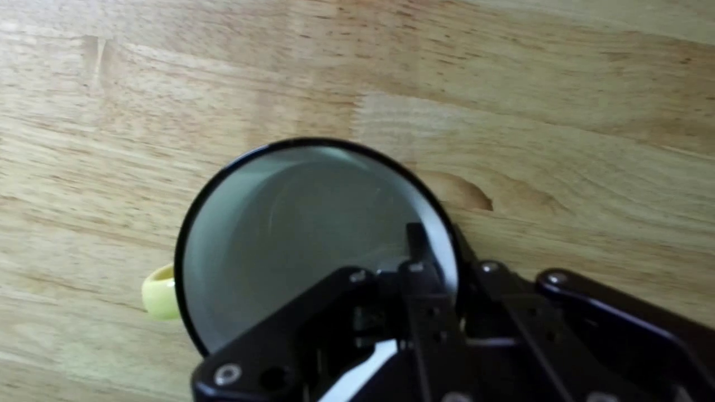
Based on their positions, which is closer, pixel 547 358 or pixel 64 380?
pixel 547 358

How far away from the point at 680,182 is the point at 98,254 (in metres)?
0.32

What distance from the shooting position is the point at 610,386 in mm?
73

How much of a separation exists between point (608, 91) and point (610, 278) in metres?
0.10

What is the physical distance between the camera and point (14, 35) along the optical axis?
0.728ft

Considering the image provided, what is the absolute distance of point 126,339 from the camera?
246 millimetres

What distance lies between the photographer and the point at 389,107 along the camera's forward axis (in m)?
0.22

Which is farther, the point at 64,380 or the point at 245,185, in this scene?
the point at 64,380

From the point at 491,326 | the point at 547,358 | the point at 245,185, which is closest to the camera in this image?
the point at 547,358

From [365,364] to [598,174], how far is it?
0.17 m

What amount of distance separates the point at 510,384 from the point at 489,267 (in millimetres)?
49

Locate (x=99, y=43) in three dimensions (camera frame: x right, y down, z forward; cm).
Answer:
(-14.0, -8.6, 22.0)

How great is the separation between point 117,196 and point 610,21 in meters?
0.28

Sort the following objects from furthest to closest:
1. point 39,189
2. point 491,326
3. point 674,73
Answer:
1. point 39,189
2. point 674,73
3. point 491,326

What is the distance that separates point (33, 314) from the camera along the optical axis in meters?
0.25

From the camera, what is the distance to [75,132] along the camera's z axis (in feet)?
0.75

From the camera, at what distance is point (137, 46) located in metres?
0.22

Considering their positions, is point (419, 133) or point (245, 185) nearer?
point (245, 185)

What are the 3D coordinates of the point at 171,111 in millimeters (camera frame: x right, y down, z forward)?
(-102, -50, 223)

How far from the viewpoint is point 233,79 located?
0.22 meters

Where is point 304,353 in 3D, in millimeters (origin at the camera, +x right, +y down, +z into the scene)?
(-13, 35, 95)

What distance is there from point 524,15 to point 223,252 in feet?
0.60

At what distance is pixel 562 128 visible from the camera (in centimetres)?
21.2
